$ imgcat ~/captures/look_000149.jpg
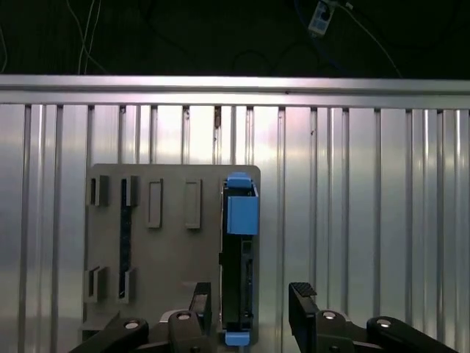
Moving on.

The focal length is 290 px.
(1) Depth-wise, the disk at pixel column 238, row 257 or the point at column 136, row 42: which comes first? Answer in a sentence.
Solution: That's the disk at pixel column 238, row 257.
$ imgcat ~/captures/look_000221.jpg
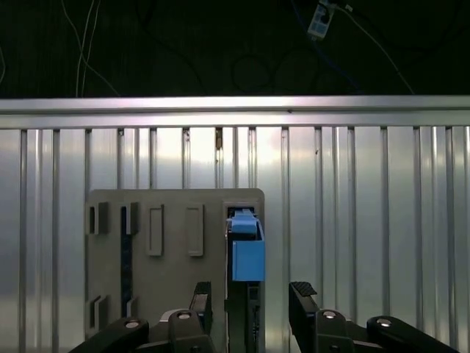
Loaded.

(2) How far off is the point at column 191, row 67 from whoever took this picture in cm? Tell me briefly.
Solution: Approximately 120.3 cm.
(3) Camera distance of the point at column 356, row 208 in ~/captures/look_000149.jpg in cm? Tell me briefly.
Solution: Estimated at 36.2 cm.
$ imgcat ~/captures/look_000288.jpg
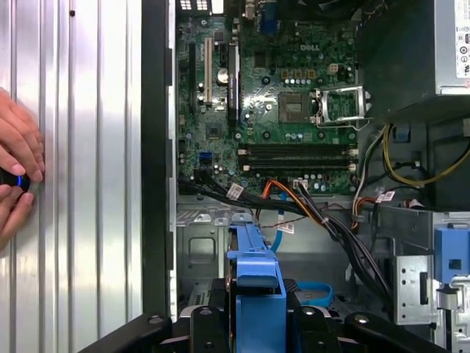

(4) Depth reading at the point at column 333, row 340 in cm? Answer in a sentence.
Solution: I'd say 9.1 cm.
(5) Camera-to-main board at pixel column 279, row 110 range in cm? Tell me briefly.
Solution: About 39.7 cm from the camera.
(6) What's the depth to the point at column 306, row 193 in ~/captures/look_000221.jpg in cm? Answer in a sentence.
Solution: That's 35.2 cm.
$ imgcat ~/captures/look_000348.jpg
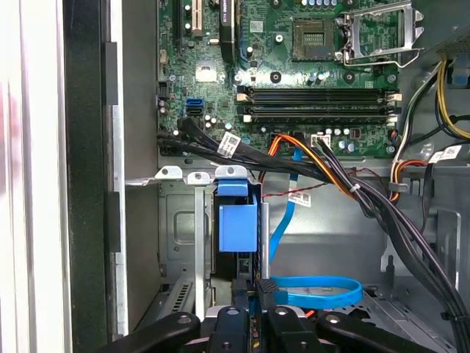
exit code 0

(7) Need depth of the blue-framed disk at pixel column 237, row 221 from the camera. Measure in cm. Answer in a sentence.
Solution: I'd estimate 16.2 cm.
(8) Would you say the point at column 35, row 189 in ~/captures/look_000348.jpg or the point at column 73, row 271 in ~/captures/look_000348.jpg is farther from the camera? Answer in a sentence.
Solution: I'd go with the point at column 35, row 189 in ~/captures/look_000348.jpg.
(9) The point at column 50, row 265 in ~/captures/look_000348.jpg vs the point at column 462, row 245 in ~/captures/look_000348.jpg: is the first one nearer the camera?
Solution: No
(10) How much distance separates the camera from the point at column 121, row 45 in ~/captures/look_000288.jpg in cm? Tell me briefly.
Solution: Maybe 41.2 cm.
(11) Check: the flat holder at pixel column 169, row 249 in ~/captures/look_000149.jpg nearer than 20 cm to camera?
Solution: No
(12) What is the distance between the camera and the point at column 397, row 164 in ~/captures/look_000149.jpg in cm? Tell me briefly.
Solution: Roughly 36.3 cm.
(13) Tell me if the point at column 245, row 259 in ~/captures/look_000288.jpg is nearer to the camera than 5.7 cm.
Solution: No
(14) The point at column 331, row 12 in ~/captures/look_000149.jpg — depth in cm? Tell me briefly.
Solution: Roughly 119.4 cm from the viewpoint.
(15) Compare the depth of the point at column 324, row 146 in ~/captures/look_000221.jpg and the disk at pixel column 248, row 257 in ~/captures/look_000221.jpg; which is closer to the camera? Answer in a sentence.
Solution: That's the disk at pixel column 248, row 257 in ~/captures/look_000221.jpg.
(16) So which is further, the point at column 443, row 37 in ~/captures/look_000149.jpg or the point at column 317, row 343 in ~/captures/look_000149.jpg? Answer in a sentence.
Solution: It's the point at column 443, row 37 in ~/captures/look_000149.jpg.
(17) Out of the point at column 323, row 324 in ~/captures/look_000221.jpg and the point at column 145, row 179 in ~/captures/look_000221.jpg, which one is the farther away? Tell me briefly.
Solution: Farther: the point at column 145, row 179 in ~/captures/look_000221.jpg
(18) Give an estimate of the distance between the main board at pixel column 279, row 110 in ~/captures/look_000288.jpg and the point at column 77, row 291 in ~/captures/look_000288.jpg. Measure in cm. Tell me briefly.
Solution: About 37.7 cm apart.
